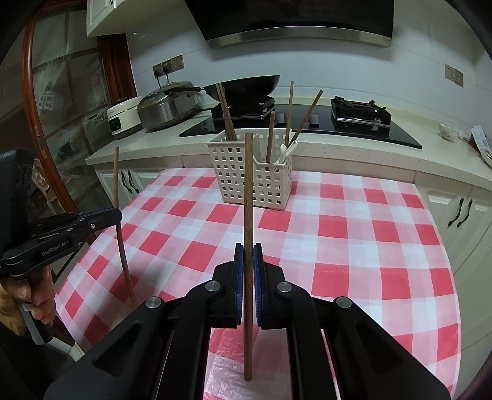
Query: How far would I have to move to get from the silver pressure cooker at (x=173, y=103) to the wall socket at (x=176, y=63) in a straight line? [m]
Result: 0.432 m
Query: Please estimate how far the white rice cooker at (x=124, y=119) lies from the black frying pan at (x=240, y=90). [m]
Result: 0.777 m
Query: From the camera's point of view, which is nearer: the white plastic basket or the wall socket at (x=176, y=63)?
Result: The white plastic basket
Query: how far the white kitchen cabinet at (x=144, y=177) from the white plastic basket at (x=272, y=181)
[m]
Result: 0.650 m
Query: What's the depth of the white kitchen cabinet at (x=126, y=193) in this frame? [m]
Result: 0.879 m
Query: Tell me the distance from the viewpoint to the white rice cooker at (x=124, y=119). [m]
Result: 0.874 m
